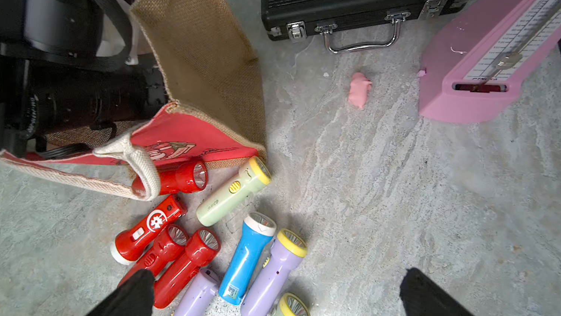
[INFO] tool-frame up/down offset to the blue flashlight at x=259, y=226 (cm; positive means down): 16.4
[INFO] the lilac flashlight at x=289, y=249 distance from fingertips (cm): 25.3
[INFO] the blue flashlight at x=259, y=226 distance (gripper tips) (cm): 25.7
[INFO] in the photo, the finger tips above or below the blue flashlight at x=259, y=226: below
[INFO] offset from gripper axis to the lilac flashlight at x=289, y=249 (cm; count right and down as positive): (2.3, 18.1)
